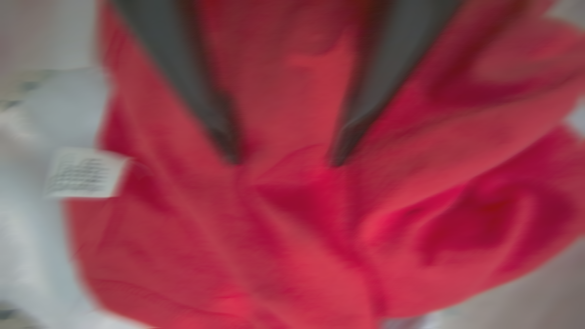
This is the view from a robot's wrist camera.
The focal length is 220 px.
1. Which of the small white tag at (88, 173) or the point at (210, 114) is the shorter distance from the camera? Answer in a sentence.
The point at (210, 114) is closer.
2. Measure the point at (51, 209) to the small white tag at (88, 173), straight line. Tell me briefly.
About 3.6 cm.
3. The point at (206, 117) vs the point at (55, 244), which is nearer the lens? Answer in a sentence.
The point at (206, 117) is closest.
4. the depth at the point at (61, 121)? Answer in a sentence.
I'd say 10.9 cm.
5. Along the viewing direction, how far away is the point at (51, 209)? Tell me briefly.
Depth: 11.1 cm.
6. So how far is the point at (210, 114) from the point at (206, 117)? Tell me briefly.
About 0.2 cm apart.
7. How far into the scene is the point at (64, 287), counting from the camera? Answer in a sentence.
I'd say 11.3 cm.
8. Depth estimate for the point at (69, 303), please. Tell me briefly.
Approximately 11.4 cm.
